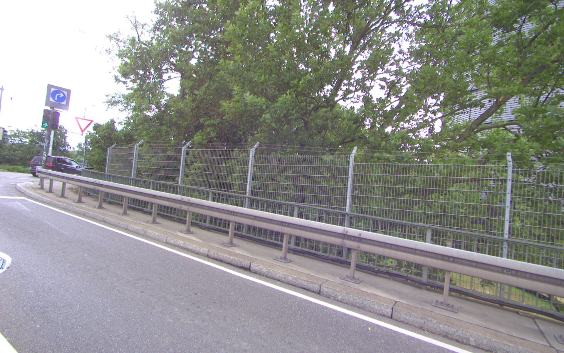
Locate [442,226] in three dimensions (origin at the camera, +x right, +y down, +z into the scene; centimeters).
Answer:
(315, 80, 572)

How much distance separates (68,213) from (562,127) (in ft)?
39.6

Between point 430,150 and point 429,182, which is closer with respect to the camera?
point 429,182

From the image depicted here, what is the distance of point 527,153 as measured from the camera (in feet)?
17.9

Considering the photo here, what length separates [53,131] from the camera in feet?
132

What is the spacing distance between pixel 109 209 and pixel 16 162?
1757 inches

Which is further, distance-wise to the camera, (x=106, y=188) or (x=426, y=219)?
(x=106, y=188)

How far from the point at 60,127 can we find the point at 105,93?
104 ft

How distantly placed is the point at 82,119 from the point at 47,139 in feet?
116

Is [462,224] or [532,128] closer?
[462,224]

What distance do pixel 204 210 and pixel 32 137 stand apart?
5435cm

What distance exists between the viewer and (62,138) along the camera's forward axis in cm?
4295

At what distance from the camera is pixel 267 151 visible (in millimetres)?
10063

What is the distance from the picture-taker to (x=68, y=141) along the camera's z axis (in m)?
46.5

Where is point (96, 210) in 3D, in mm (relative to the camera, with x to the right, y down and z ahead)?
(-5376, 730, 8334)

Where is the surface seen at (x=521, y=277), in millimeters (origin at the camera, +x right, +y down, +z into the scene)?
(2957, 1107, 3601)

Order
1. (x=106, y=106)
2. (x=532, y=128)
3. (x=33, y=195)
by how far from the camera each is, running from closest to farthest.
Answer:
(x=532, y=128) → (x=33, y=195) → (x=106, y=106)

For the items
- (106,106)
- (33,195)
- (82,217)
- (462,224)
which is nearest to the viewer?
(462,224)

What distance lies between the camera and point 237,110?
8468mm

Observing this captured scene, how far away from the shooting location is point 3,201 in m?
8.68

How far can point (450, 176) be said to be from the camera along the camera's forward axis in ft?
18.0

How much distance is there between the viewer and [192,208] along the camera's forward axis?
6.58 meters

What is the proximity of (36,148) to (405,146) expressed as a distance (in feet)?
163
